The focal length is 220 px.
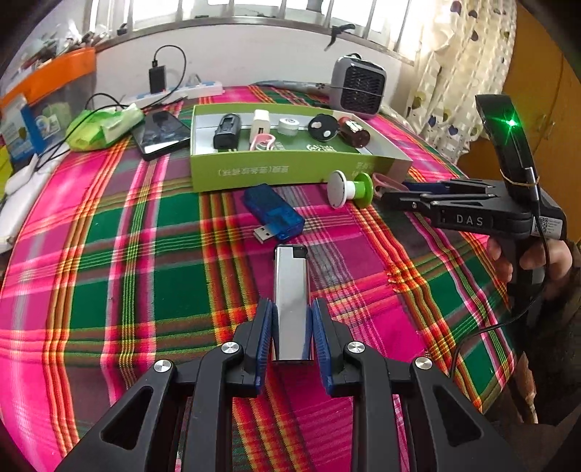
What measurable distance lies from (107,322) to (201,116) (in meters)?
0.254

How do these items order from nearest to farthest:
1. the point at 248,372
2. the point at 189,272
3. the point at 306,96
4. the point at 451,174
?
the point at 248,372 → the point at 189,272 → the point at 451,174 → the point at 306,96

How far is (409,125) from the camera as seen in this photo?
1.822ft

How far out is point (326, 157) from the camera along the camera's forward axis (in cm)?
18.5

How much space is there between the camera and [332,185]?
7.46 inches

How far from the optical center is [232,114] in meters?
0.237

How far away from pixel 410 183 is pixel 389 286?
131 millimetres

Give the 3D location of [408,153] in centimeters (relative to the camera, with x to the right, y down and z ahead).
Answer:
(20.9, -16.5, 32.9)

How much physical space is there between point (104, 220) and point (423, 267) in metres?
0.287

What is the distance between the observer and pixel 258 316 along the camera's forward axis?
3.92 inches

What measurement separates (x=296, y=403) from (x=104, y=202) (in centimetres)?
23.6

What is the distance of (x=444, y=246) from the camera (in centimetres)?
19.2

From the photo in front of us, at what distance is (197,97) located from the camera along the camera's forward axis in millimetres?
387

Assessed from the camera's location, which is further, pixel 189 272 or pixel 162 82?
pixel 162 82

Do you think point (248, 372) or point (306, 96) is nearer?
point (248, 372)

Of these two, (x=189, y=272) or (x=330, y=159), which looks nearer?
(x=189, y=272)

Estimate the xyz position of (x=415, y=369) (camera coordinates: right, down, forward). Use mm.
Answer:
(44, 43, 60)

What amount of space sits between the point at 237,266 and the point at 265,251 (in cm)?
2.3

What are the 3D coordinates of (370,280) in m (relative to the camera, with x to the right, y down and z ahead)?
(0.058, 0.024, 0.153)

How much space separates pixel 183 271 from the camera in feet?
0.447

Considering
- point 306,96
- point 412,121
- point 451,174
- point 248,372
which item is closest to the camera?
point 248,372

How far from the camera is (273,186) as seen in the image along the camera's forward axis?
7.94 inches

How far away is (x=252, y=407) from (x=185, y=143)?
0.906 feet
